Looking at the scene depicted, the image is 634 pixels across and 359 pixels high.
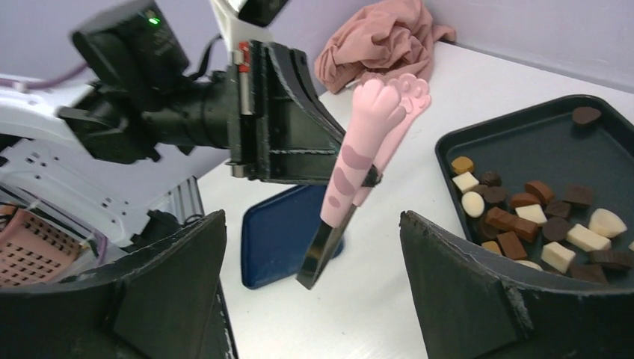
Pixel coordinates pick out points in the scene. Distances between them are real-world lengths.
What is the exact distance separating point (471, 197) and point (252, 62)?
36.9cm

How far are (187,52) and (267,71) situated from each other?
58.9 cm

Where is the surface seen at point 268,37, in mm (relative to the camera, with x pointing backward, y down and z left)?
(-251, -112, 37)

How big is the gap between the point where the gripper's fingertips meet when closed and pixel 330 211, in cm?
5.7

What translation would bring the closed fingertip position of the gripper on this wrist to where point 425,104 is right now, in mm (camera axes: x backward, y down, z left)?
(-53, -65, -71)

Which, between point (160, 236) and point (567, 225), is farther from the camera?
point (160, 236)

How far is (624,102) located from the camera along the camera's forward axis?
1.559 feet

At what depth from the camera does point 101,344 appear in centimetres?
6.3

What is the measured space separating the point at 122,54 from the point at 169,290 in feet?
0.653

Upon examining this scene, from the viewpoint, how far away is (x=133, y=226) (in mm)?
504

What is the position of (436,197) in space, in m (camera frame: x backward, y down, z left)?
(-0.502, 0.026, -0.188)

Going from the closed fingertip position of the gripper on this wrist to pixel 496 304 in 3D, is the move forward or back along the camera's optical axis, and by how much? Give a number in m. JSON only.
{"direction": "back", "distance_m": 0.081}

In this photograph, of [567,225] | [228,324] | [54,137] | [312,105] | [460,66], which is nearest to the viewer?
[312,105]

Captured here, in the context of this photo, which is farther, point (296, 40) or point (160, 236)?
point (296, 40)

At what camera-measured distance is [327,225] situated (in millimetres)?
218

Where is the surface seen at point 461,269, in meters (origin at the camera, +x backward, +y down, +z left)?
(-0.084, 0.023, -0.038)

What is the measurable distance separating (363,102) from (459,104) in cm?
53.4

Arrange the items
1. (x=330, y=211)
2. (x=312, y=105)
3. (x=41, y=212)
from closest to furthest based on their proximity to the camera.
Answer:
(x=330, y=211) → (x=312, y=105) → (x=41, y=212)

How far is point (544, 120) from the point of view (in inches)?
19.99

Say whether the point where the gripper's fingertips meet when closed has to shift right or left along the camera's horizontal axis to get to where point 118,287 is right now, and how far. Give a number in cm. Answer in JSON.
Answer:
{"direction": "left", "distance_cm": 4.0}

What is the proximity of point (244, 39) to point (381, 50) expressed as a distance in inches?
20.31

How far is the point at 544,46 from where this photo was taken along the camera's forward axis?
22.93 inches

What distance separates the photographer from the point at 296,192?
0.643 m

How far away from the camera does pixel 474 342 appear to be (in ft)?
0.256

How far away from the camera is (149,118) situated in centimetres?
27.4

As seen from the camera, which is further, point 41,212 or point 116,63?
point 41,212
